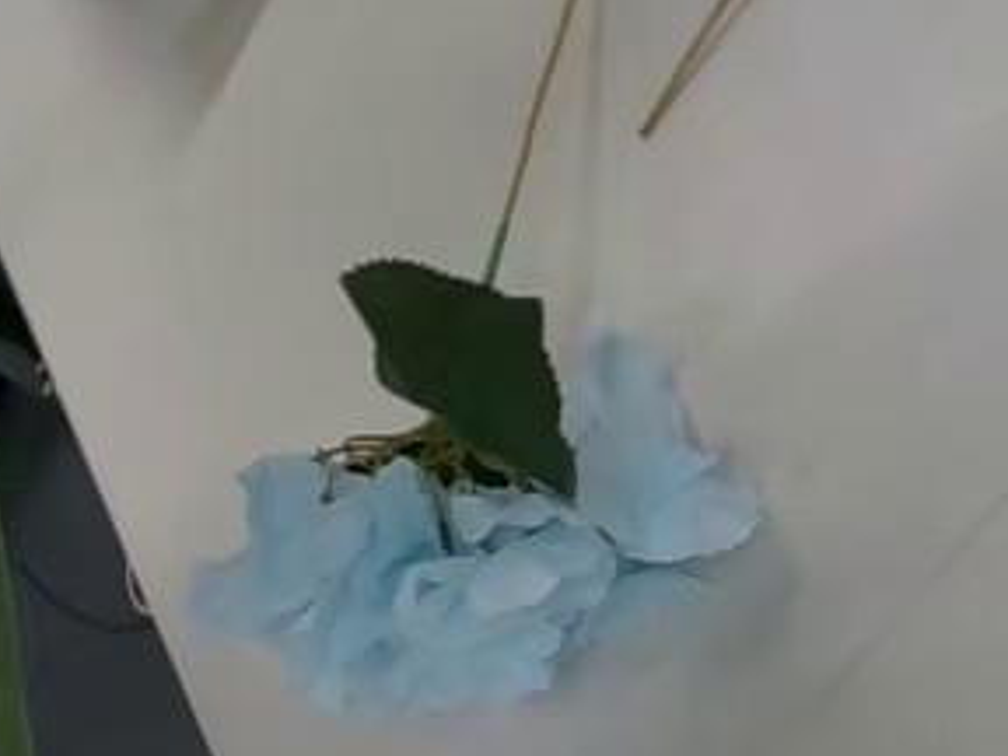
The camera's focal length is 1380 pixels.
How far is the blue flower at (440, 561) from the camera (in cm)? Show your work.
True size ≈ 14.7 cm
Opposite edges: (235, 635), (719, 462)
Apparent size = √((719 − 235)² + (635 − 462)²) = 514 px
Depth = focal length × true size ÷ apparent size = 1380 × 14.7 ÷ 514 = 39.5 cm
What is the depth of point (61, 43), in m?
0.851
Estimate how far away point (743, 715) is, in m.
0.378
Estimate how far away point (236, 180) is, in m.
0.649
